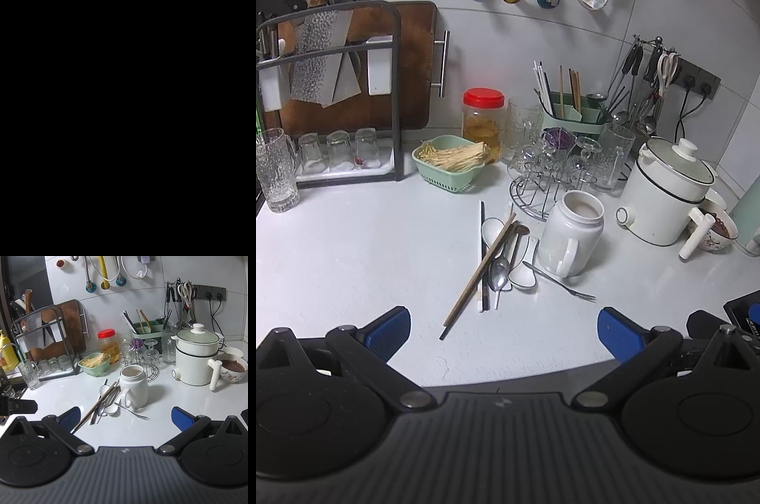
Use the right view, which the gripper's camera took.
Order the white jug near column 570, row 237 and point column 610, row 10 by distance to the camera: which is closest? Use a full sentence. Comparing the white jug near column 570, row 237 with point column 610, row 10, the nearer to the camera is the white jug near column 570, row 237.
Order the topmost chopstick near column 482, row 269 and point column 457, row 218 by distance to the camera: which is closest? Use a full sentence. Comparing the topmost chopstick near column 482, row 269 with point column 457, row 218, the nearer to the camera is the topmost chopstick near column 482, row 269.
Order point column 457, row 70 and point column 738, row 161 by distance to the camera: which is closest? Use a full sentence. Comparing point column 457, row 70 with point column 738, row 161, the nearer to the camera is point column 457, row 70.
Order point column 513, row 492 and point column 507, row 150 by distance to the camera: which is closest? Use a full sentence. Comparing point column 513, row 492 with point column 507, row 150, the nearer to the camera is point column 513, row 492.
